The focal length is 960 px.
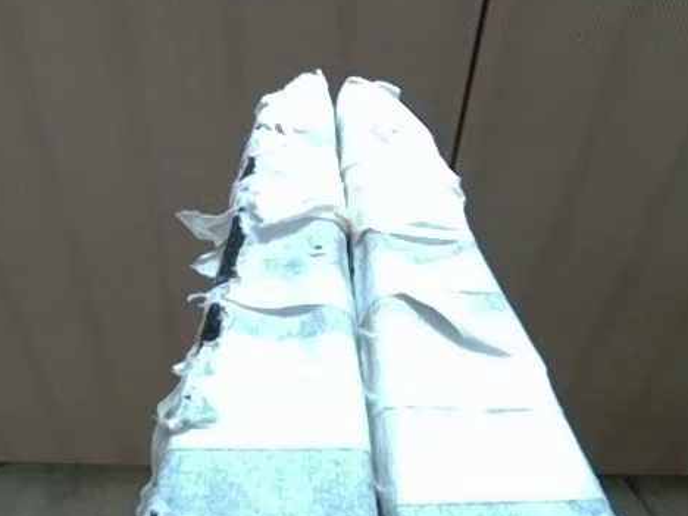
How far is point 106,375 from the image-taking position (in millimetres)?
615

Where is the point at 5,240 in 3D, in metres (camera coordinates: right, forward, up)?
(-0.179, 0.493, 0.009)

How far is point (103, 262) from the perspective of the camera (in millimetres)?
510

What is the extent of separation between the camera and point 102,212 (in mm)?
475

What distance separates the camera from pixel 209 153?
0.44 meters

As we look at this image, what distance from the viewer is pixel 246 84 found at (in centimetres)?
40.3

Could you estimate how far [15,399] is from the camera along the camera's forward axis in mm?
642

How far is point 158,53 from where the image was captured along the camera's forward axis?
386mm

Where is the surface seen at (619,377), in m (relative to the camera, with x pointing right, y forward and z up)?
(0.170, 0.629, -0.073)

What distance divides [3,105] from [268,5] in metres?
0.13

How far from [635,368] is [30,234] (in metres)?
0.37

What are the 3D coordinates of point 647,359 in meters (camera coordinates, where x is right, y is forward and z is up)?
(0.182, 0.611, -0.060)

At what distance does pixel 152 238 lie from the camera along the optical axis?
49.4 centimetres

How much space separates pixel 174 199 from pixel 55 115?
0.253 feet

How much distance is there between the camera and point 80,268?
0.52 metres
